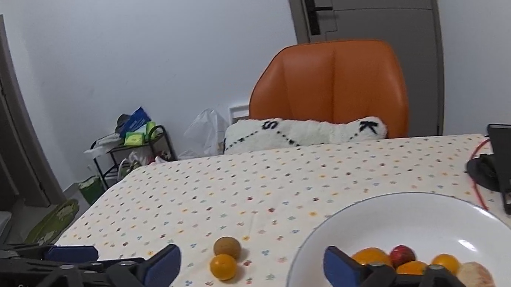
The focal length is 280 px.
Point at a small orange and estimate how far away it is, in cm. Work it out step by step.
Position in the image: (223, 265)
Edge pixels: (209, 267), (236, 267)
Apparent span = 236 − 209 = 27 px
True span ≈ 2.5 cm
Distance = focal length × true span ÷ apparent span = 280 × 2.5 ÷ 27 = 25.9 cm
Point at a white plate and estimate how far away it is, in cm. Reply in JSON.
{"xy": [434, 225], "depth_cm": 21.9}
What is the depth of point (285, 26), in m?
1.418
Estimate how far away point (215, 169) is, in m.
0.479
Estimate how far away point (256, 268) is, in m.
0.262
